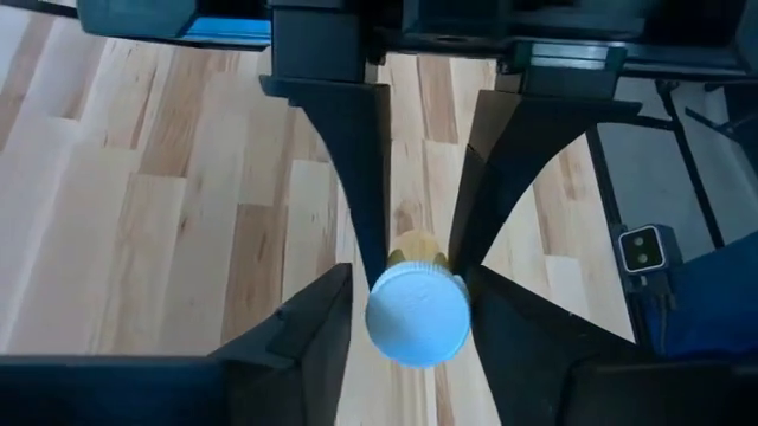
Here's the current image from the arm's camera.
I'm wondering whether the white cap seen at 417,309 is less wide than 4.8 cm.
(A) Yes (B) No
A
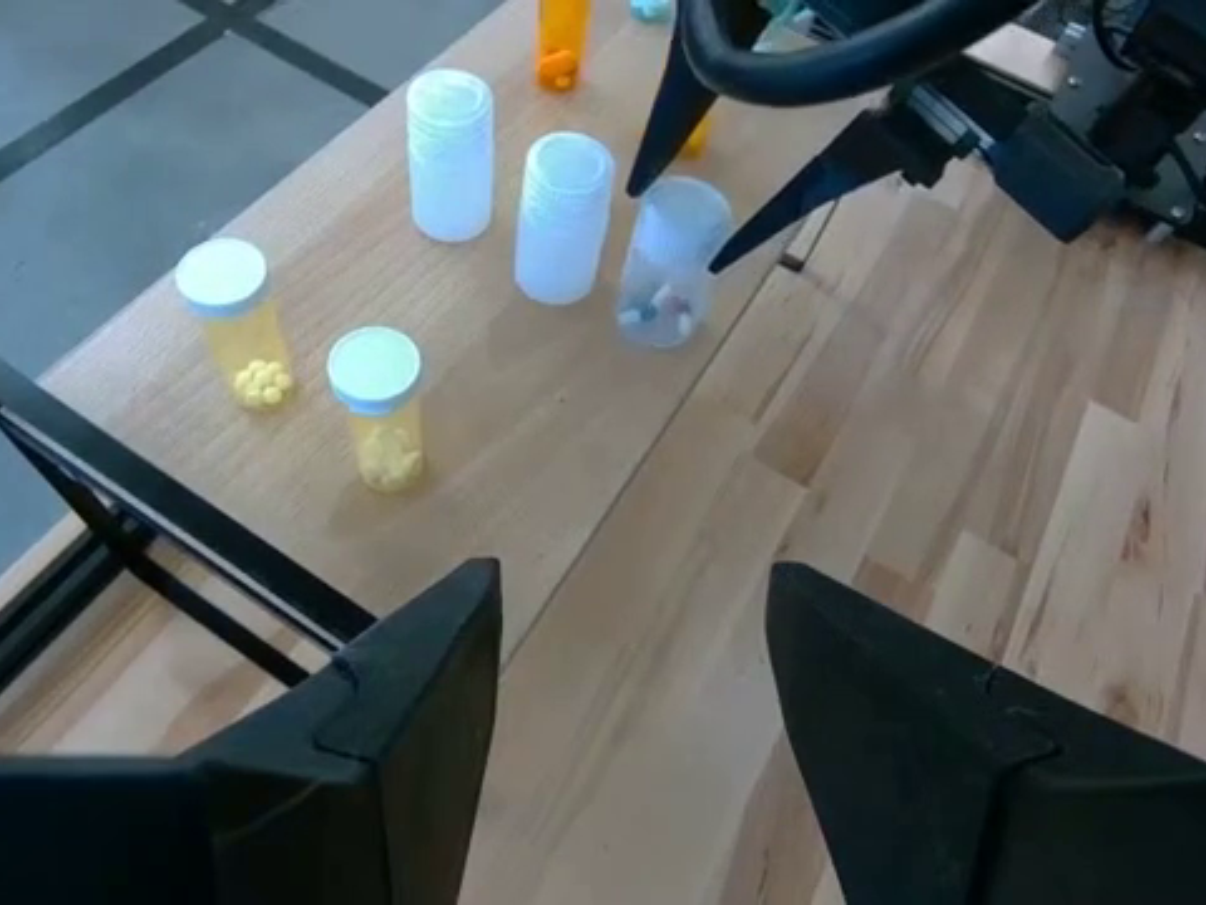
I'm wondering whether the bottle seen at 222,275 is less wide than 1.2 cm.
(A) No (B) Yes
A
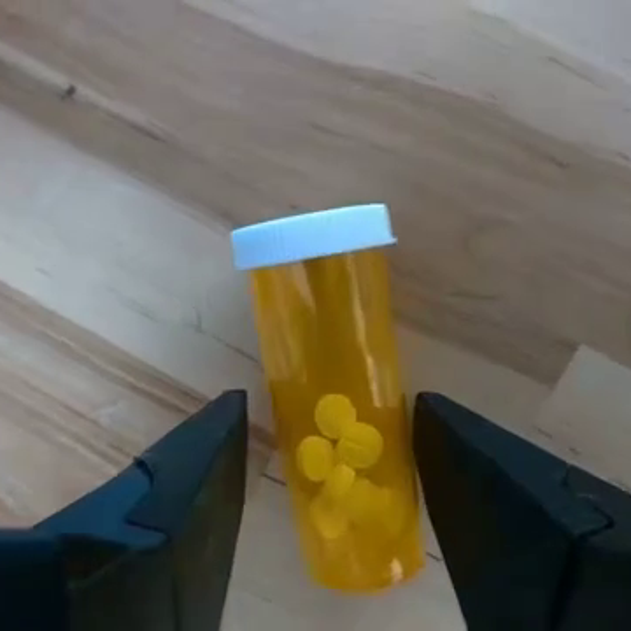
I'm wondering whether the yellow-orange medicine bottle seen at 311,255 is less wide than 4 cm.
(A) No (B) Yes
B
